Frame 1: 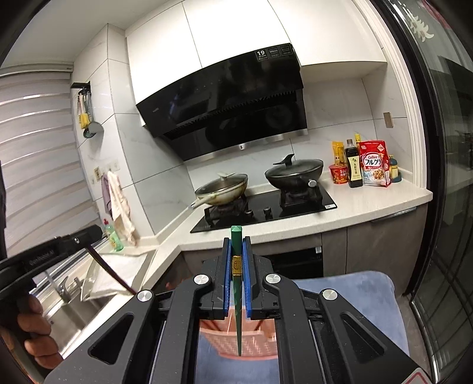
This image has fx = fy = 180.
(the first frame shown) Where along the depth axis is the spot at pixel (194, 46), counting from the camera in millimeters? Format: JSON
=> {"answer_mm": 701}
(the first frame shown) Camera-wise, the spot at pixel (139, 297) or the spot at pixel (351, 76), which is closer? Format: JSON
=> {"answer": "spot at pixel (139, 297)"}
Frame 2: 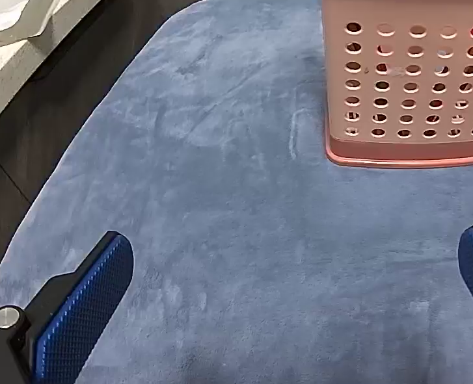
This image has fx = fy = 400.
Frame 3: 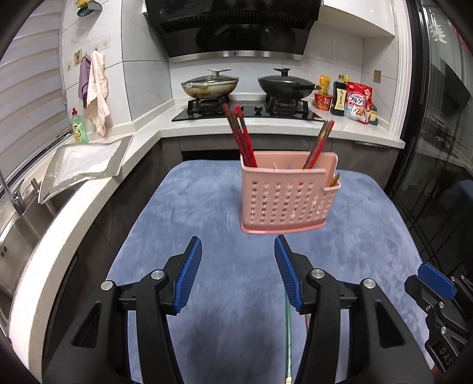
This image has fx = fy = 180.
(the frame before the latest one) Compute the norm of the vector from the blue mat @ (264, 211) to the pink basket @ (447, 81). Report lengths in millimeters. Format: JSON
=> {"answer_mm": 155}
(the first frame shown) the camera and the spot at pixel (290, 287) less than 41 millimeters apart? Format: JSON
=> {"answer": false}
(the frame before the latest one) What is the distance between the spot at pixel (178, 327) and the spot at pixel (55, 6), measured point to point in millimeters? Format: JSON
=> {"answer_mm": 466}
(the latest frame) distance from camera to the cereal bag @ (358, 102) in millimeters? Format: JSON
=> {"answer_mm": 845}
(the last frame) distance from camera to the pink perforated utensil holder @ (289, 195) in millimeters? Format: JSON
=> {"answer_mm": 296}
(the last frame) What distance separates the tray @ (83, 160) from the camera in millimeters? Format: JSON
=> {"answer_mm": 491}
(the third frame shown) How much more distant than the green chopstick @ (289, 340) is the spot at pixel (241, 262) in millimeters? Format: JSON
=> {"answer_mm": 114}
